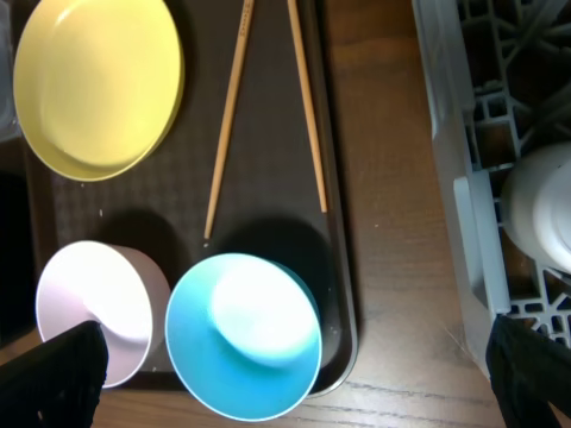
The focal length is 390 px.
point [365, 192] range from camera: 11.3 inches
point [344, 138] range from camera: 11.4 inches
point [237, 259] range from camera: 10.9 inches
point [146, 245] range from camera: 13.7 inches
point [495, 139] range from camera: 9.6 inches
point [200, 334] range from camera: 12.1 inches
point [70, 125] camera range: 14.4 inches
